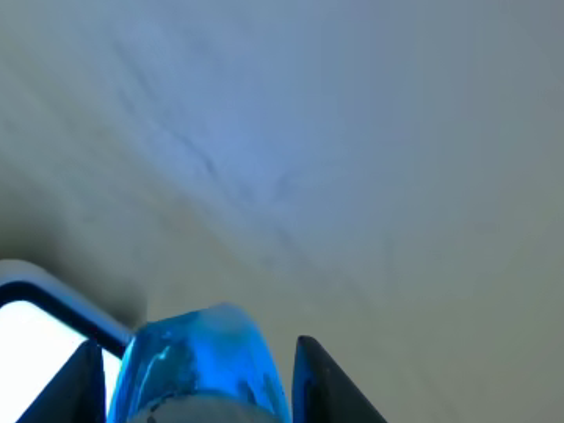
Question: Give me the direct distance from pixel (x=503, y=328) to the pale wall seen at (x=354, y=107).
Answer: 14.4 cm

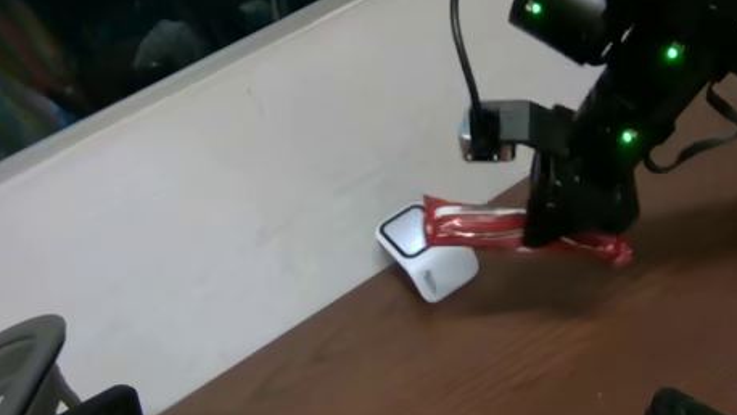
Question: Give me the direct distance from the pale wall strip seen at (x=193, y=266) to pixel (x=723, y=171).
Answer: 68.8 cm

